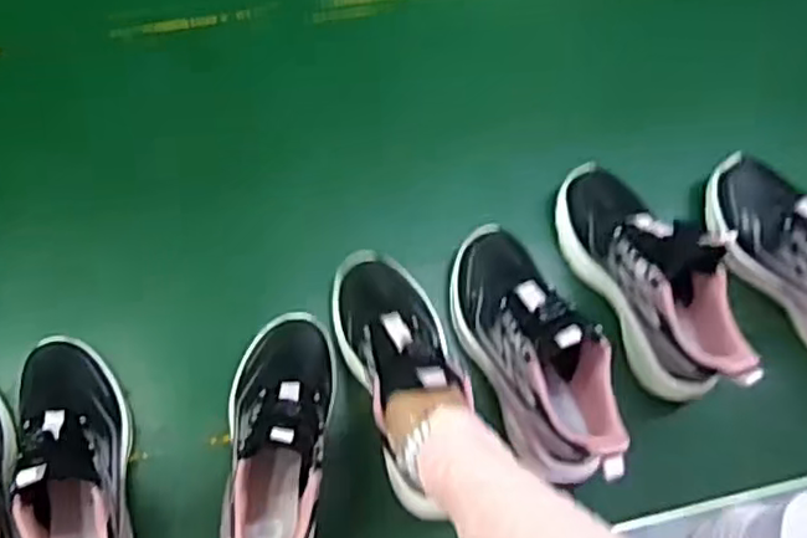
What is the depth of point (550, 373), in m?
0.67
